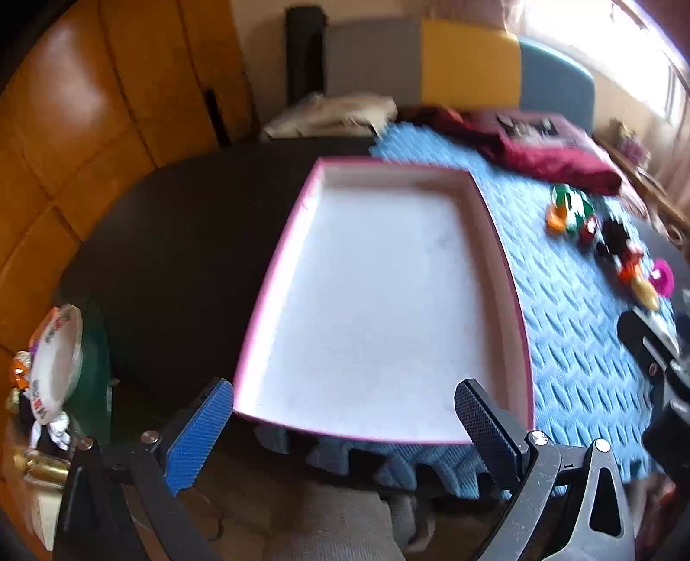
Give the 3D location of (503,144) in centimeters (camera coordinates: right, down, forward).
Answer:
(25.5, -22.6, 33.5)

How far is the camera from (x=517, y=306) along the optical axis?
0.165 metres

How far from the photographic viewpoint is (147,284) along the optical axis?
0.298 metres

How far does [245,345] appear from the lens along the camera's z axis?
16.4cm

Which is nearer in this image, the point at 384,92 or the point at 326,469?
the point at 326,469

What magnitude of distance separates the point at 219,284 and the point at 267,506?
0.232 m

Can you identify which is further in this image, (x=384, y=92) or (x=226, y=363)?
(x=384, y=92)

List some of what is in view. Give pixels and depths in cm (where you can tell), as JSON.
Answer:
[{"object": "white bowl", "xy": [58, 354]}, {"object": "tray", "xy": [380, 302], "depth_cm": 21.1}]

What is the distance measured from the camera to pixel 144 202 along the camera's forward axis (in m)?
0.473

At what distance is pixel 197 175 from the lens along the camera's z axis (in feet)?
1.614

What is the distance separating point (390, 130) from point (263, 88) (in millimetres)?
1097

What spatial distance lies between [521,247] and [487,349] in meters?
0.140

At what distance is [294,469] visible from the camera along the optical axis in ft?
0.501

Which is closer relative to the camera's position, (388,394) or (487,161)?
(388,394)

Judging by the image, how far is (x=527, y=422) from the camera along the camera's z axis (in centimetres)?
11.6

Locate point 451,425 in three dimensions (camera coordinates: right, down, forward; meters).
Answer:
(0.070, 0.093, 0.145)

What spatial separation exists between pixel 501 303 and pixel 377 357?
111 millimetres

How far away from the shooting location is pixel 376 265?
0.235m
